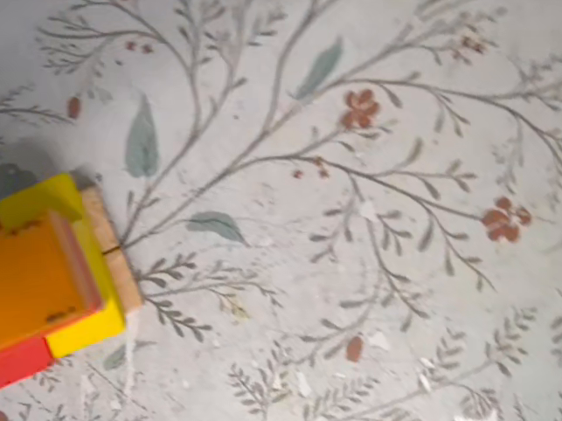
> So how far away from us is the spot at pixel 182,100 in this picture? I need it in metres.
Close to 0.246 metres.
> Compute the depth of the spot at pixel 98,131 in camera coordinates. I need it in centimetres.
23.9 centimetres or so.
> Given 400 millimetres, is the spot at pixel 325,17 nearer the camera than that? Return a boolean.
true
